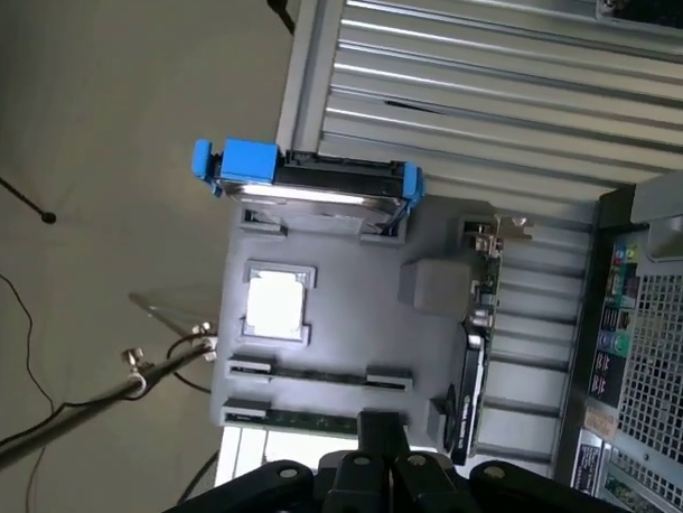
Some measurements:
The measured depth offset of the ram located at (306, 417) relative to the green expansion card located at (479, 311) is 6.5 centimeters.
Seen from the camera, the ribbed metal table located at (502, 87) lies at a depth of 38.2 centimeters.
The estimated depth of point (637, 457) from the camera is 28.1 centimeters.
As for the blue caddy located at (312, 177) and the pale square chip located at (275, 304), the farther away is the pale square chip.
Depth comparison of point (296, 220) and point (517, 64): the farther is point (517, 64).
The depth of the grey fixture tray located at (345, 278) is 36.7 centimeters.
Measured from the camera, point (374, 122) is 38.2 centimeters away.
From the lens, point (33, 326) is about 122.3 centimeters away.
